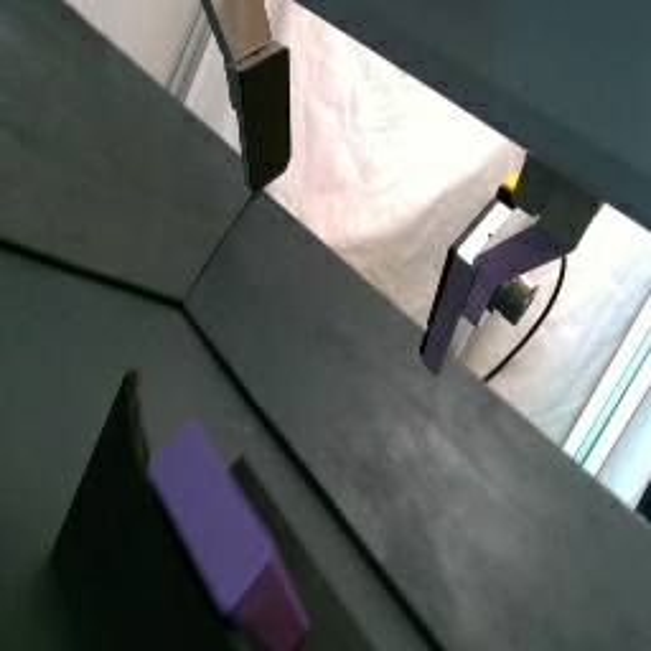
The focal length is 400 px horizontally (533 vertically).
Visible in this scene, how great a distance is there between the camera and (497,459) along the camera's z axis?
0.38m

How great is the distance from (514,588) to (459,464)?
88 millimetres

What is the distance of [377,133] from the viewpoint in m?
0.66

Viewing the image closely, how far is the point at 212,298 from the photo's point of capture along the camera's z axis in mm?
496

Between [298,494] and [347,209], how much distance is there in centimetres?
39.2

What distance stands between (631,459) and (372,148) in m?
0.47

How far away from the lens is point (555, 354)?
486 millimetres

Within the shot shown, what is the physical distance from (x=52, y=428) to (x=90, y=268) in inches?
8.02

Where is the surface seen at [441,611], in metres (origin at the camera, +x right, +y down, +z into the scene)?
(0.096, 0.166, 0.308)

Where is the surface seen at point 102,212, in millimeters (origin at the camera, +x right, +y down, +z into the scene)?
(-224, -91, 412)

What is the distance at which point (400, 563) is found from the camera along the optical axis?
0.33 m

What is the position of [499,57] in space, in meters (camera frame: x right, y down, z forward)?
(0.030, -0.034, 0.066)

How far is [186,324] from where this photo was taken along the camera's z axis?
475 millimetres

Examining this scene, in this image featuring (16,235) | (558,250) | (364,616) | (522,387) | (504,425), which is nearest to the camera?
(558,250)

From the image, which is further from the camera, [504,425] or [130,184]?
[130,184]

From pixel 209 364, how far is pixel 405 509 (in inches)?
9.04

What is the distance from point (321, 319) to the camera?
47.6cm

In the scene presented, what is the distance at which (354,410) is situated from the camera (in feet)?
1.33

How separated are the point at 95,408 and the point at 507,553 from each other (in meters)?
0.33

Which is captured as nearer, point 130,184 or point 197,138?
point 130,184

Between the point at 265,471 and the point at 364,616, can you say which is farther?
the point at 265,471

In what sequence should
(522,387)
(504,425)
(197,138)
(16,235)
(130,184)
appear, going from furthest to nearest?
(197,138), (522,387), (130,184), (504,425), (16,235)

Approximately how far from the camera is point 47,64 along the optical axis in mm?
377
